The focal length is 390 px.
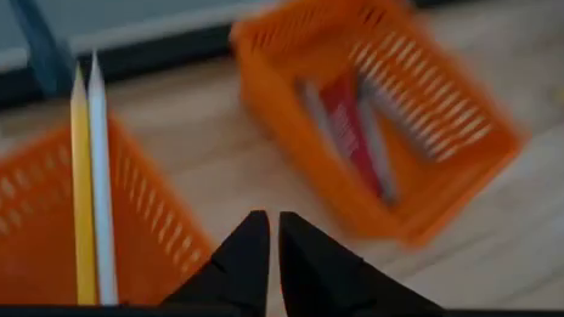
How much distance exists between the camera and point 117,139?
0.586 feet

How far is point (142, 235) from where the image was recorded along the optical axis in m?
0.211

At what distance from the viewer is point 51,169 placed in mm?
178

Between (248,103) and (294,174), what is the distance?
5.5cm

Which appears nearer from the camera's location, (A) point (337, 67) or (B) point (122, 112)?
(B) point (122, 112)

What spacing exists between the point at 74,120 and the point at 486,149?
23.6 cm

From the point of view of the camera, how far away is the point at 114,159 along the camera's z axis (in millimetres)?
190

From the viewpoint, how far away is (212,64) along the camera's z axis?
268 mm

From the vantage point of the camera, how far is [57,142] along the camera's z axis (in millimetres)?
169

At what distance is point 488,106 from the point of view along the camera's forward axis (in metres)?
0.248

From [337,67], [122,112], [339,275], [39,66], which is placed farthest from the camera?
[337,67]

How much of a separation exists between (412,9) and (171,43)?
203 millimetres

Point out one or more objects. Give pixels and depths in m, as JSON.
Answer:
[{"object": "whitish pencil", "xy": [101, 181], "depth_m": 0.168}]

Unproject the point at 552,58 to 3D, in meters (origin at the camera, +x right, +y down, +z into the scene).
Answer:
(0.238, -0.088, 0.373)

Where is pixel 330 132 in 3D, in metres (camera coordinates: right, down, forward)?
(0.031, -0.017, 0.267)

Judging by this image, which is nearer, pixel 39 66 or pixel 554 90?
pixel 39 66

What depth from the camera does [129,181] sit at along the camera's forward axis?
7.75 inches

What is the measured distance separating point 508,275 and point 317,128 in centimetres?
16.0
